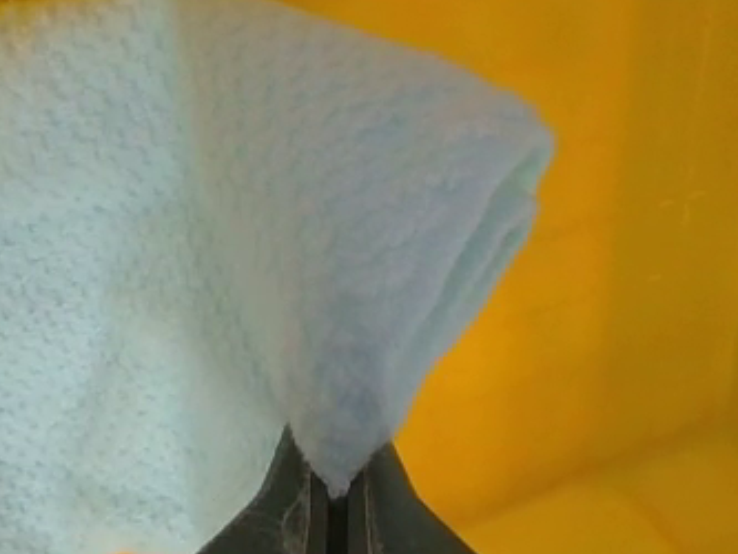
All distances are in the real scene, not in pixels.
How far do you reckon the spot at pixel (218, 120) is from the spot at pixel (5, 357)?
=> It comes to 2.8 inches.
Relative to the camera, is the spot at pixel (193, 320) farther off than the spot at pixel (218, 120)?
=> yes
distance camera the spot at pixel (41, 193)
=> Close to 6.5 inches.
